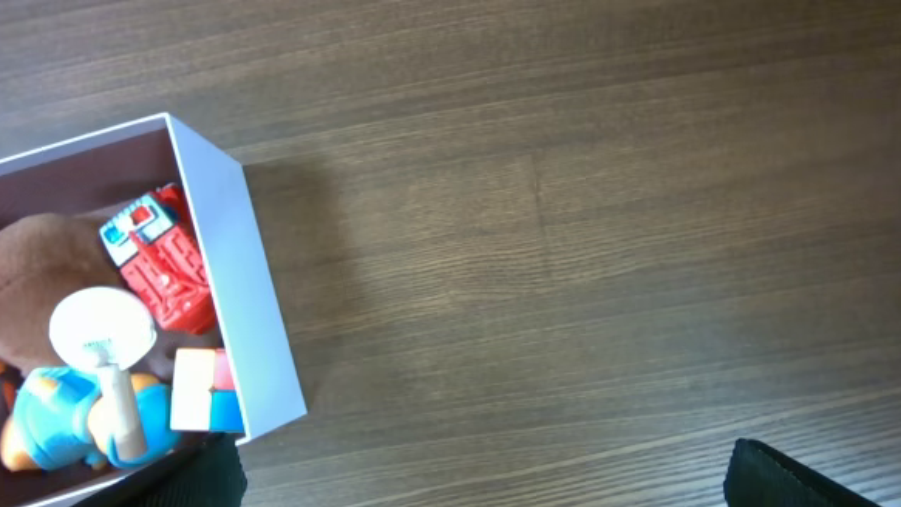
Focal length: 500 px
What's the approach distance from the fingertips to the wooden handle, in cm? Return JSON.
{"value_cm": 16.1}
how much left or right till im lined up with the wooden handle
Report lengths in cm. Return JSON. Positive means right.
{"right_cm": -21.3}
